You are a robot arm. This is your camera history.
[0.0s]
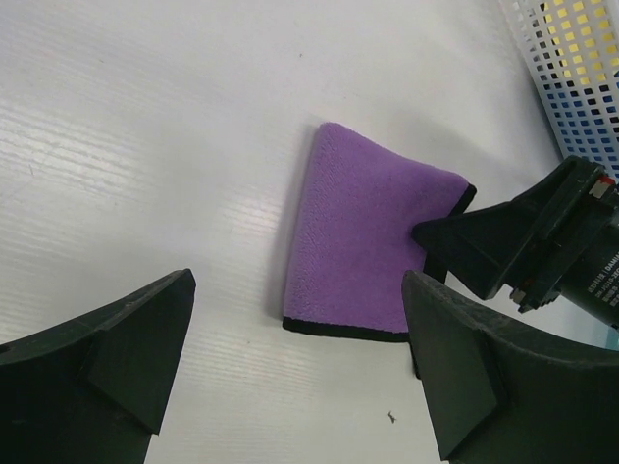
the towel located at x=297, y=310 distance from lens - 11 inches
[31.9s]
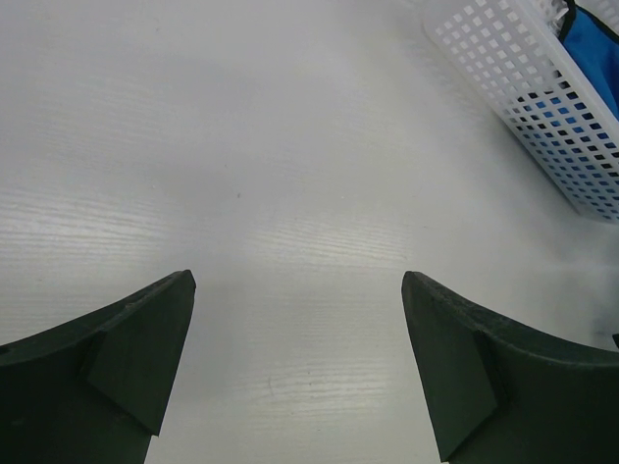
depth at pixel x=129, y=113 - 10 inches
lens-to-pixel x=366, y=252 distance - 12 inches
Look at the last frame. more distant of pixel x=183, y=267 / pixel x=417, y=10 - pixel x=417, y=10
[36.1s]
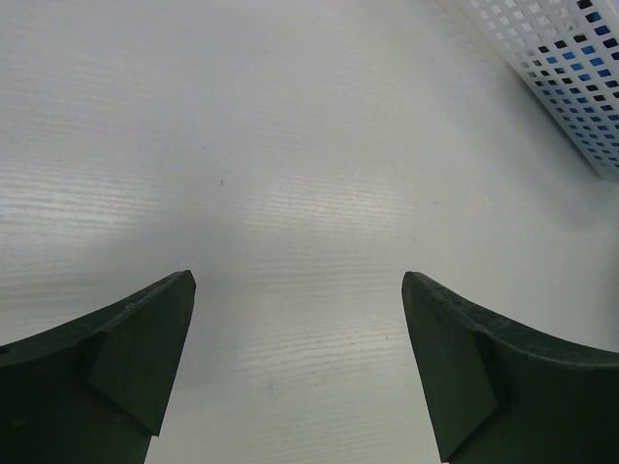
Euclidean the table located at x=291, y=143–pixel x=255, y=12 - 3 inches
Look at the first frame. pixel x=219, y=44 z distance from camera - 10 inches
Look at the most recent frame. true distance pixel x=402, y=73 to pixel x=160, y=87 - 7 inches
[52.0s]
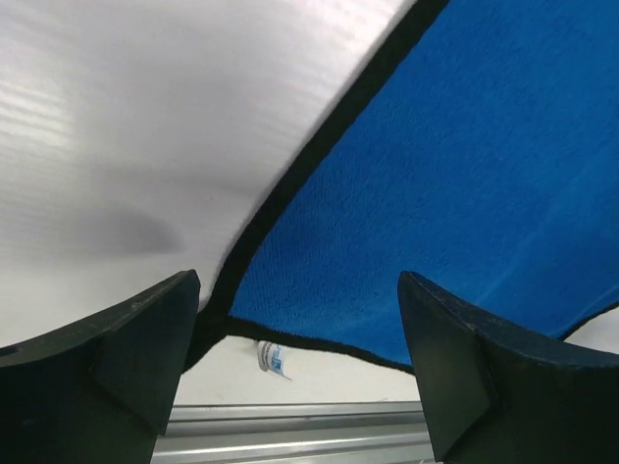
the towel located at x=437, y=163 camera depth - 7 inches
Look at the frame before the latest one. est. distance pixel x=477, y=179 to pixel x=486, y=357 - 10 inches
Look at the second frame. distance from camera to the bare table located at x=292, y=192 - 11 inches
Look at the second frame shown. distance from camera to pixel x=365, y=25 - 13 inches
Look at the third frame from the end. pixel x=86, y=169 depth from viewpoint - 9 inches
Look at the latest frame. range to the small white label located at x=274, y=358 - 8 inches
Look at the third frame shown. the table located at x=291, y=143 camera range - 10 inches
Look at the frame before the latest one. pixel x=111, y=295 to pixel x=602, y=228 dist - 17 inches
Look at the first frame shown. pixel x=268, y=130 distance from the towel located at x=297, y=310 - 5 inches
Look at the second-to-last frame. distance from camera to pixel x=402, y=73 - 11 inches
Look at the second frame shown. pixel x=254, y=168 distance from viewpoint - 11 inches
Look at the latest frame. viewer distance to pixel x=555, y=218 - 9 inches
